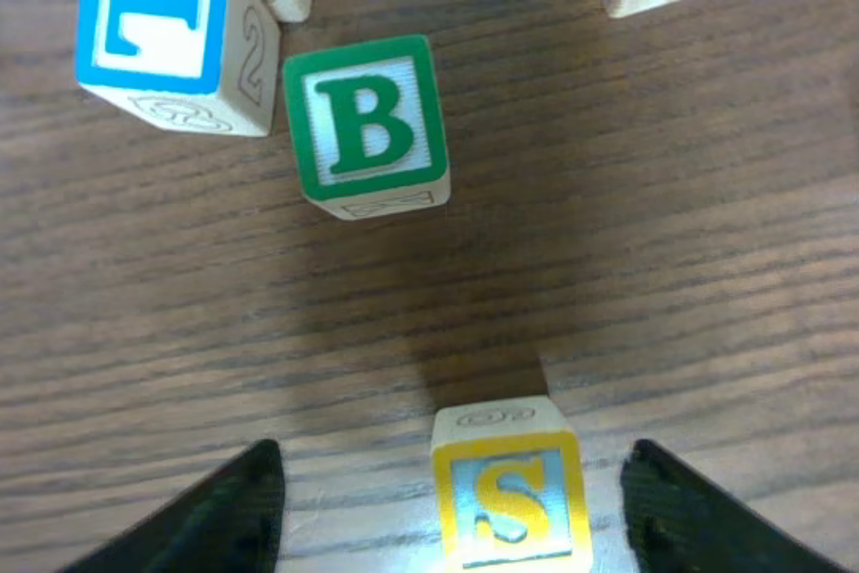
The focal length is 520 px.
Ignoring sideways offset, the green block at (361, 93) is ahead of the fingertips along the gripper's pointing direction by 39 millimetres.
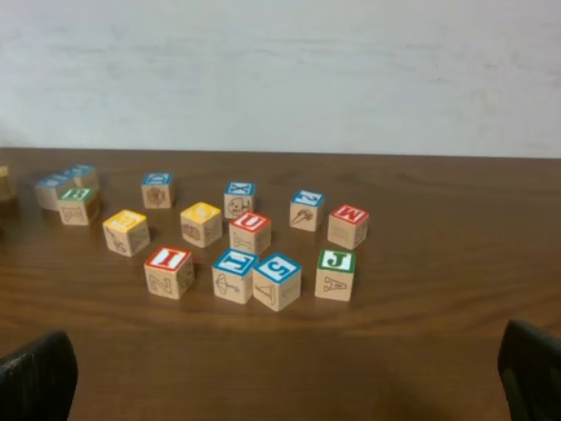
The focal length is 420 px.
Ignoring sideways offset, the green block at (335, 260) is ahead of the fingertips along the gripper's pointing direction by 228 millimetres.
